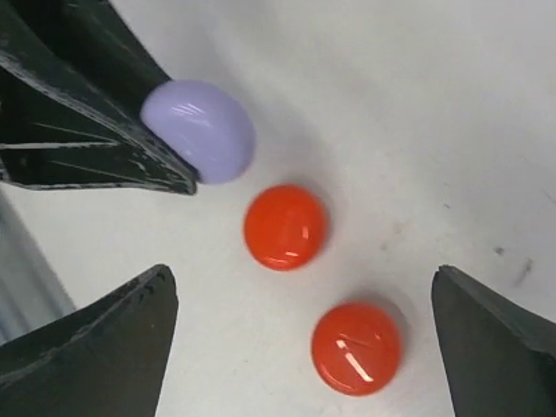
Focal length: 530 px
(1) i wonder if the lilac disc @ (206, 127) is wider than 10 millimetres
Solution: yes
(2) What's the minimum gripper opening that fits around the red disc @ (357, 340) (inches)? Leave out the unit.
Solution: 1.8
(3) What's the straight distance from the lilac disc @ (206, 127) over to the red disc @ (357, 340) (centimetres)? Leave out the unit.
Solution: 13.5
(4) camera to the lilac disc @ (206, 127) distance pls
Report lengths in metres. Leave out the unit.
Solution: 0.212
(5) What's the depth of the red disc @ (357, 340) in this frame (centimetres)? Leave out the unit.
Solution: 27.5
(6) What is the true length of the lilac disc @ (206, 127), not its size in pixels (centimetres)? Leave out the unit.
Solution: 4.7
